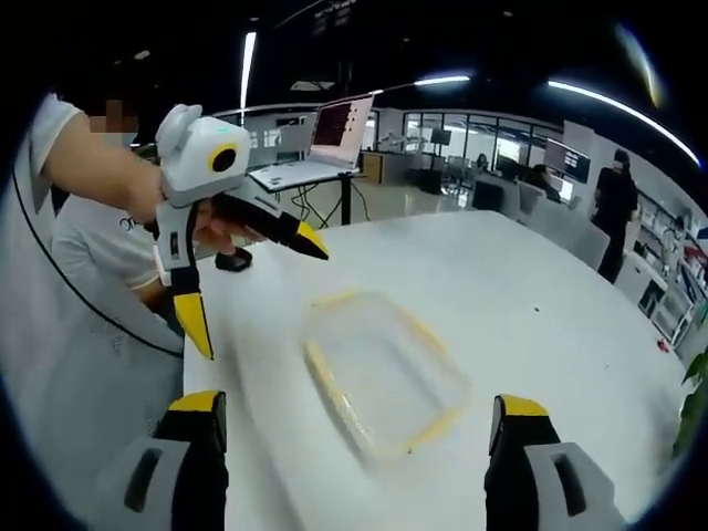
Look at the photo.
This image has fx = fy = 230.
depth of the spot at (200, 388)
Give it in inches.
9 inches
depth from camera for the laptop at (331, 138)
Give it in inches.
26 inches
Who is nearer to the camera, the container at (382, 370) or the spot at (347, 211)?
the container at (382, 370)
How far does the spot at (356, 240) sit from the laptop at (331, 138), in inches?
16 inches
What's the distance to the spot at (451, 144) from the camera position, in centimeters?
451 centimeters
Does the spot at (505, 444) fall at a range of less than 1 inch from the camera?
no
